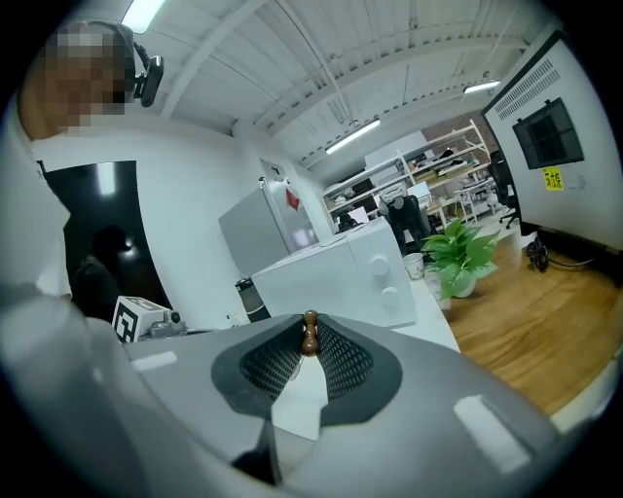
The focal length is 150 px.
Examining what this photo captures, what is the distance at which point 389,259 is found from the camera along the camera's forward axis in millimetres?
285

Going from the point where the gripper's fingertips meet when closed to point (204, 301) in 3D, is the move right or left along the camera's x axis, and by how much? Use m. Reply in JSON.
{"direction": "left", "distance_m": 0.724}

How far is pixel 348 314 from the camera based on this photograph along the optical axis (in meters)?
0.36

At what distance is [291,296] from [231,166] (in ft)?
5.35

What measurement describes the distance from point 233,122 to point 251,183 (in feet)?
3.49

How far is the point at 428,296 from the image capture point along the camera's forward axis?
1.170 ft

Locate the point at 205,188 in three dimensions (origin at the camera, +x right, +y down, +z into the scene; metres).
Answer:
(-0.936, -0.504, 1.076)

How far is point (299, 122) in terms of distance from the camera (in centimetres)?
204.4

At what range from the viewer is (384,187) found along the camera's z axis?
2811mm

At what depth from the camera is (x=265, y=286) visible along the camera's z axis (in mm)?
464

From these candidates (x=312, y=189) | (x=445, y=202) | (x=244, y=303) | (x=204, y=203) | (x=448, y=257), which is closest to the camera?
(x=448, y=257)

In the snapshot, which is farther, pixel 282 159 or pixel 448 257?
pixel 282 159

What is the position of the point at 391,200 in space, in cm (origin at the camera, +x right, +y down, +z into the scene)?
(87.0, -49.4, 147.0)

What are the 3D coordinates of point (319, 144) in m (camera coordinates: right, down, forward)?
(0.159, -2.311, 2.965)

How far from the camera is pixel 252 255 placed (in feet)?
3.34

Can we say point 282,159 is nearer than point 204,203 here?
No

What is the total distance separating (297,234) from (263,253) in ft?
0.87

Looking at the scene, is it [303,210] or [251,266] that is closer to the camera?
[251,266]

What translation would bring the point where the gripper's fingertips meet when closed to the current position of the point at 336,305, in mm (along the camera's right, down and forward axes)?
(69, 105, 260)

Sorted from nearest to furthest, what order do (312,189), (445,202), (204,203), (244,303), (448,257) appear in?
(448,257)
(244,303)
(204,203)
(445,202)
(312,189)

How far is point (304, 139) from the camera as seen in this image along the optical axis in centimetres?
260.2

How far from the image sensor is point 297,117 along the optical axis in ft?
5.73

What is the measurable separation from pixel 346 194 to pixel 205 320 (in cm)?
395.9

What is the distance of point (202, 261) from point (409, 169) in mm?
3423

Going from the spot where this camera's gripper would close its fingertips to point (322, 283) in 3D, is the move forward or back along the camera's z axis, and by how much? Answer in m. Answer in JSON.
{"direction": "forward", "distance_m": 0.261}

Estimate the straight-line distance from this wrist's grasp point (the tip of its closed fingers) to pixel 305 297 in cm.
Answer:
31.2

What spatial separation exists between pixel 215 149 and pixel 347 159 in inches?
125.59
